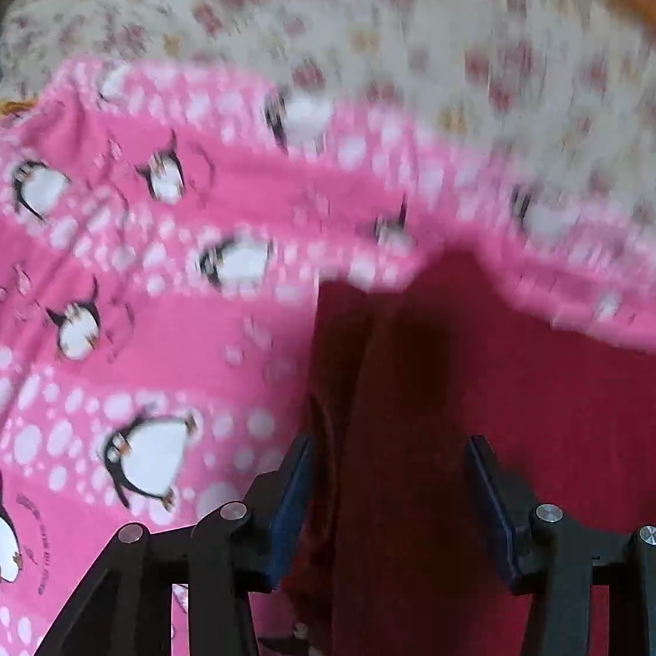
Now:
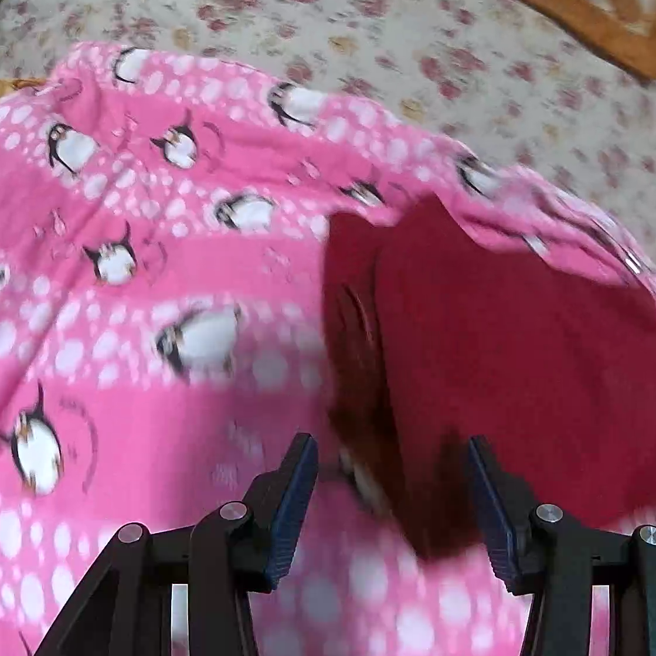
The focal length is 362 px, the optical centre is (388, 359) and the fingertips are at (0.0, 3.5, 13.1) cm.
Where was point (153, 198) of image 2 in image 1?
[129, 244]
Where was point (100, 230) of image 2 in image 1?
[67, 287]
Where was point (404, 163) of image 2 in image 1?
[440, 195]
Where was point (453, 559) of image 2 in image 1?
out of view
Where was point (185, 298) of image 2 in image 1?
[141, 391]
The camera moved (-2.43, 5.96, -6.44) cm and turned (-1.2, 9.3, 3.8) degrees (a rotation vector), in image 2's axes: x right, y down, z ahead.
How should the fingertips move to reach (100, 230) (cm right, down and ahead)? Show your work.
Same point in image 1: (67, 287)
Lens distortion: too large to triangulate
Depth by eye ≈ 18.9 cm
Right of the camera ≈ -21.0 cm
Down from the camera ≈ -9.4 cm
Offset = (right, down, depth) - fingertips = (-21.0, -9.4, 18.9) - (0.0, 3.5, 13.1) = (-21.0, -12.9, 5.8) cm
Between the fingers? no
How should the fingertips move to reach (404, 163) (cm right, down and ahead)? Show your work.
Same point in image 1: (440, 195)
Lens distortion: noticeable, but triangulation still works here
Corrected for the turn = (440, 195) rotated by (1.2, -9.3, -3.8) degrees = (370, 186)
Disparity in x = 370 - 404 = -34 px
Pixels from centre = 370 - 388 = -18 px
Depth = (focal length × move right - pixels from centre × move ahead) / disparity = (362 × (-2.43) - (-18) × (-6.44)) / (-34) = (-879.66 - 115.92) / (-34) = -995.58 / (-34) = 29.3 cm
Right of the camera ≈ 1.4 cm
Down from the camera ≈ -17.7 cm
Offset = (right, down, depth) - fingertips = (1.4, -17.7, 29.3) - (0.0, 3.5, 13.1) = (1.4, -21.2, 16.2) cm
Between the fingers? no
